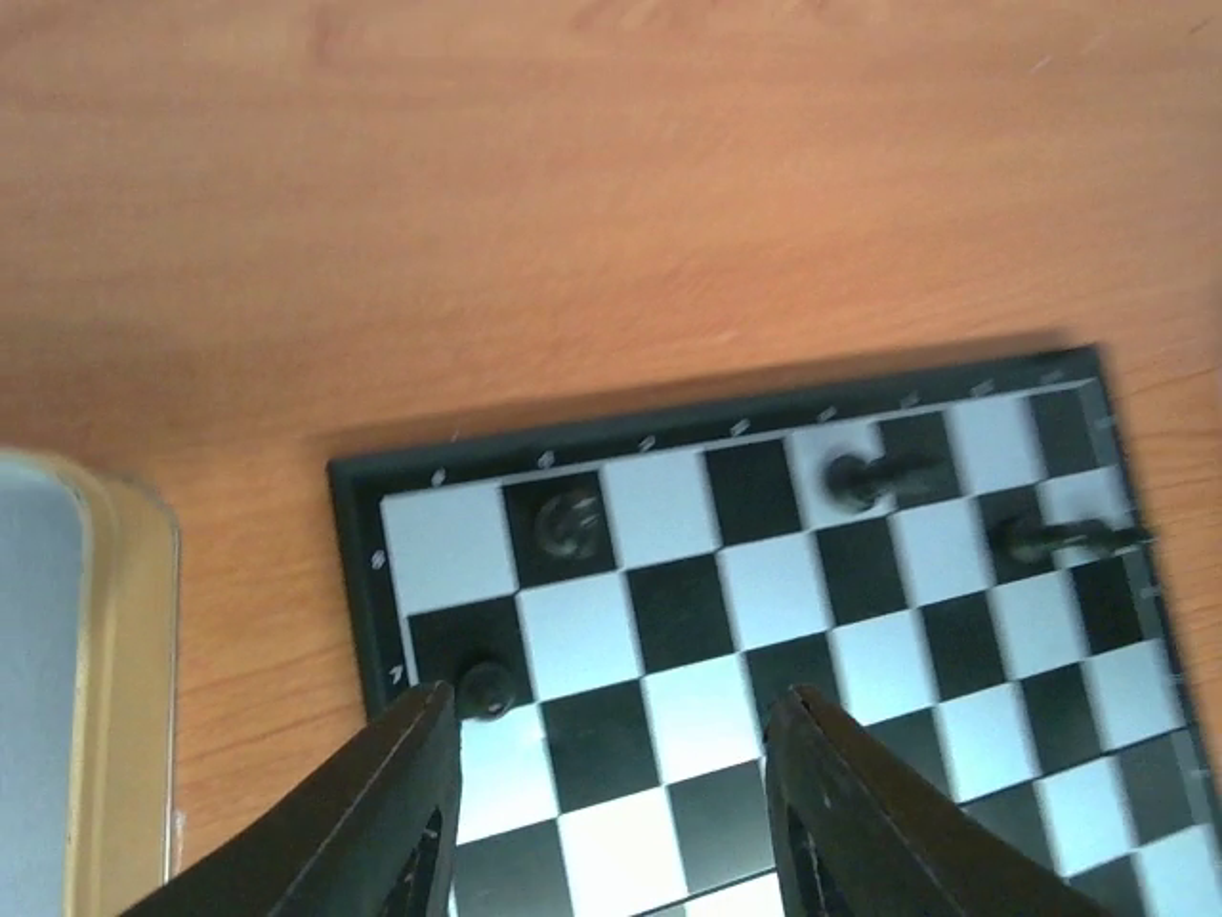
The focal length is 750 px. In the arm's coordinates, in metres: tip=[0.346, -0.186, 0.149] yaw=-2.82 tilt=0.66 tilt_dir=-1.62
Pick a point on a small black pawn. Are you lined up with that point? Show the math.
Small black pawn: pixel (485, 696)
Where the gripper would land if lowered vertically: (501, 659)
Error right in the picture ≈ -0.005 m
Error up in the picture ≈ -0.010 m
Picture right, in the arm's axes = (cos(yaw), sin(yaw)) = (cos(-2.82), sin(-2.82)) = (-0.949, -0.316)
Picture up, in the arm's axes = (-sin(yaw), cos(yaw)) = (0.316, -0.949)
Move = error right * picture right + error up * picture up = -0.005 * (-0.949, -0.316) + (-0.010) * (0.316, -0.949) = (0.002, 0.011) m
New position = tip + move = (0.346, -0.186) + (0.002, 0.011) = (0.348, -0.175) m
Distance to move = sqrt(0.002^2 + 0.011^2) = 0.011 m
Lined up (within 0.02 m)? 0.011 < 0.02, so yes
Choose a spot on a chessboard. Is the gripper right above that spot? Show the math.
Chessboard: pixel (923, 545)
Where the gripper would land if lowered vertically: (501, 659)
Error right in the picture ≈ 0.139 m
Error up in the picture ≈ 0.033 m
Picture right, in the arm's axes = (cos(yaw), sin(yaw)) = (cos(-2.82), sin(-2.82)) = (-0.949, -0.316)
Picture up, in the arm's axes = (-sin(yaw), cos(yaw)) = (0.316, -0.949)
Move = error right * picture right + error up * picture up = 0.139 * (-0.949, -0.316) + 0.033 * (0.316, -0.949) = (-0.121, -0.075) m
New position = tip + move = (0.346, -0.186) + (-0.121, -0.075) = (0.225, -0.261) m
Distance to move = sqrt((-0.121)^2 + (-0.075)^2) = 0.142 m
Lined up (within 0.02 m)? 0.142 >= 0.02, so no
